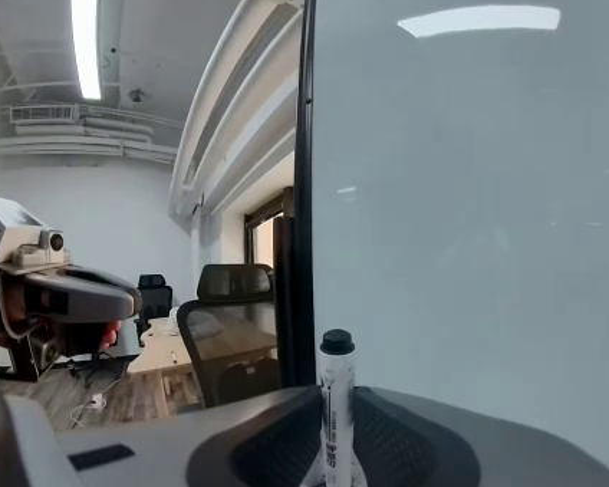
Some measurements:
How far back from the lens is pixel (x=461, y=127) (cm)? 10.8 centimetres
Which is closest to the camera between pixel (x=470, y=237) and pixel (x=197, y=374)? pixel (x=470, y=237)
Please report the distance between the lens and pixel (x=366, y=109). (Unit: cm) 16.0 centimetres
